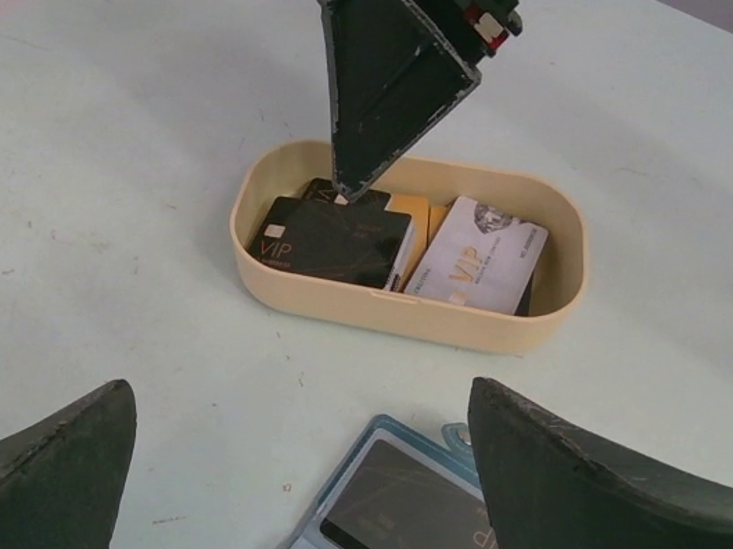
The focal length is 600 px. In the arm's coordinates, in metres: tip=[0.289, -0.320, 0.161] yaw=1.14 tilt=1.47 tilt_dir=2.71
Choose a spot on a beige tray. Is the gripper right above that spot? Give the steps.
Beige tray: at (342, 304)
Spot straight below the gripper: (301, 539)
Error right in the image ≈ 0.022 m
Error up in the image ≈ 0.111 m
Image right, in the arm's axes = (cos(yaw), sin(yaw)) = (cos(1.14), sin(1.14)) = (0.418, 0.909)
Image up, in the arm's axes = (-sin(yaw), cos(yaw)) = (-0.909, 0.418)
Move = error right * image right + error up * image up = 0.022 * (0.418, 0.909) + 0.111 * (-0.909, 0.418) = (-0.092, 0.066) m
New position = tip + move = (0.289, -0.320) + (-0.092, 0.066) = (0.197, -0.254) m
Distance to move = sqrt((-0.092)^2 + 0.066^2) = 0.113 m
Lined up (within 0.02 m)? 0.113 >= 0.02, so no
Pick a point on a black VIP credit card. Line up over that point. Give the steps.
Black VIP credit card: at (405, 520)
Spot straight below the gripper: (301, 539)
Error right in the image ≈ 0.048 m
Error up in the image ≈ 0.006 m
Image right, in the arm's axes = (cos(yaw), sin(yaw)) = (cos(1.14), sin(1.14)) = (0.418, 0.909)
Image up, in the arm's axes = (-sin(yaw), cos(yaw)) = (-0.909, 0.418)
Move = error right * image right + error up * image up = 0.048 * (0.418, 0.909) + 0.006 * (-0.909, 0.418) = (0.015, 0.046) m
New position = tip + move = (0.289, -0.320) + (0.015, 0.046) = (0.304, -0.274) m
Distance to move = sqrt(0.015^2 + 0.046^2) = 0.048 m
Already lined up (within 0.02 m)? 0.048 >= 0.02, so no
